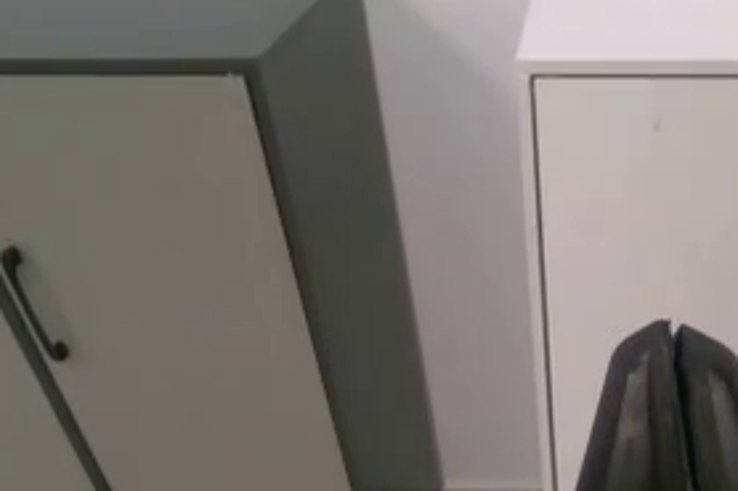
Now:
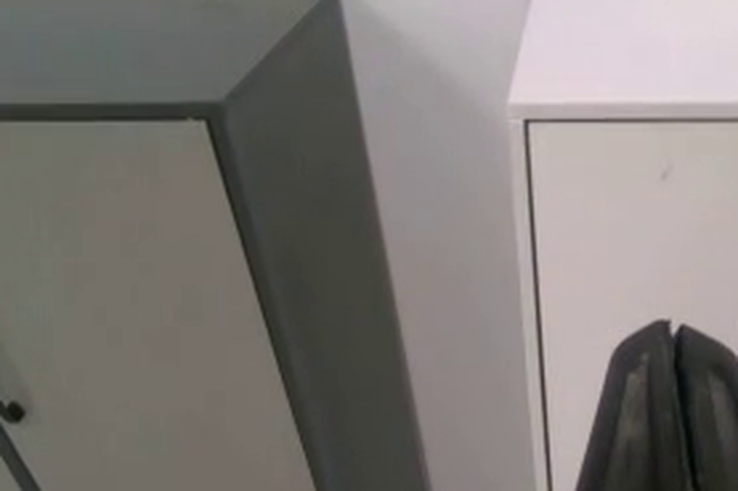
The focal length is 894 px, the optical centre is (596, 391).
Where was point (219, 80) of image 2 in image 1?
[255, 39]
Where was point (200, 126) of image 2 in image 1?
[239, 80]
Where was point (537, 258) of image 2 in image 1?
[541, 205]
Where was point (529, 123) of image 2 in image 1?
[535, 78]
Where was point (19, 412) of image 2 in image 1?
[64, 352]
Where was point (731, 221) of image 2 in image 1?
[716, 170]
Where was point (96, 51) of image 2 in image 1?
[142, 17]
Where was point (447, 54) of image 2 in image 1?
[457, 28]
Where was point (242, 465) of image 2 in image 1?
[268, 404]
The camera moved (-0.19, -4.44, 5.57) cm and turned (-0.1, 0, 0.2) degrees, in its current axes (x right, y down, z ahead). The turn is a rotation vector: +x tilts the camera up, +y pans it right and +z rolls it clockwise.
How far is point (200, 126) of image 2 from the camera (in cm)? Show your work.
In image 1: (239, 80)
Lens distortion: small
With the camera's turn undone = (239, 80) rotated by (0.1, 0, -0.2) degrees = (238, 79)
Disparity in y = 79 - 126 = -47 px
Pixels from centre = 79 - 391 = -312 px
Depth = (focal length * move down - pixels from centre * move ahead) / disparity = (894 * (-4.44) - (-312) * 5.57) / (-47) = (-3969.36 - (-1737.84)) / (-47) = -2231.52 / (-47) = 47.5 cm
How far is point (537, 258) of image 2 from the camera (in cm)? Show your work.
In image 1: (541, 205)
Lens distortion: small
With the camera's turn undone = (541, 205) rotated by (0.1, 0, -0.2) degrees = (540, 204)
Disparity in y = 204 - 258 = -54 px
Pixels from centre = 204 - 391 = -187 px
Depth = (focal length * move down - pixels from centre * move ahead) / disparity = (894 * (-4.44) - (-187) * 5.57) / (-54) = (-3969.36 - (-1041.59)) / (-54) = -2927.77 / (-54) = 54.2 cm
